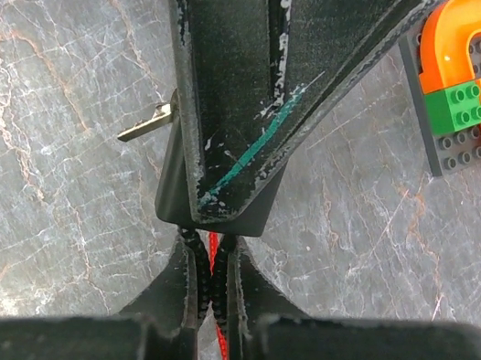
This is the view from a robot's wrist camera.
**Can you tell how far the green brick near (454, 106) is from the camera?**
I'd say 28.1 cm.

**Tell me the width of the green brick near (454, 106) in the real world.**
About 3.7 cm across.

